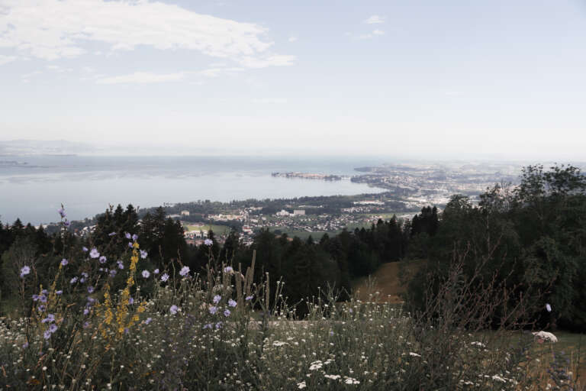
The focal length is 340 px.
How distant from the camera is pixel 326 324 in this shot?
3.58m

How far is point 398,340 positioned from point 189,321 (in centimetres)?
184

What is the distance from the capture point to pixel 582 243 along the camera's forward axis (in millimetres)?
13234

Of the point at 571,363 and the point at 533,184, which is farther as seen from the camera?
the point at 533,184

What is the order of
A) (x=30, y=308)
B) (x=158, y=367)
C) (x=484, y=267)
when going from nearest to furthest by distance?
(x=158, y=367) → (x=30, y=308) → (x=484, y=267)

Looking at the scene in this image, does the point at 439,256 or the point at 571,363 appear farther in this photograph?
the point at 439,256

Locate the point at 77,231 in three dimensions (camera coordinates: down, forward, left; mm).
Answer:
(344, 3236, 2048)

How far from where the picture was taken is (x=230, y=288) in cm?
320

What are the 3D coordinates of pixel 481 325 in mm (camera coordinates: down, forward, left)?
(1124, 2943, -1632)

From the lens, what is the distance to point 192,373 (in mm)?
2689

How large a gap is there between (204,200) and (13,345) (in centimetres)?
5802

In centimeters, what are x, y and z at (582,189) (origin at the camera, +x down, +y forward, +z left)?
(-27, 1406, -1195)

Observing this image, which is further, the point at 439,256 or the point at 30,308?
the point at 439,256

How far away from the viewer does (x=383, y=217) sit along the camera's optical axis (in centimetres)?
6053

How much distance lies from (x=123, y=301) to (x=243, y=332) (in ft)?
3.49

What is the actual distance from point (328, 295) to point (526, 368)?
6.20 feet

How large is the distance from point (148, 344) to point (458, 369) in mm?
2695

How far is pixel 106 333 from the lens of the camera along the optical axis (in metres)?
3.03

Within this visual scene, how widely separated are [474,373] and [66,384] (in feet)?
10.6

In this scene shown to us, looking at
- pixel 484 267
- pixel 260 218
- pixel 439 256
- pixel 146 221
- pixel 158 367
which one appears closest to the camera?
pixel 158 367

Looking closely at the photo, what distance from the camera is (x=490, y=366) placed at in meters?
2.76

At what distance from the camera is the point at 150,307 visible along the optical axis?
434 cm

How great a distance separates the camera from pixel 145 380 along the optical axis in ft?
8.63
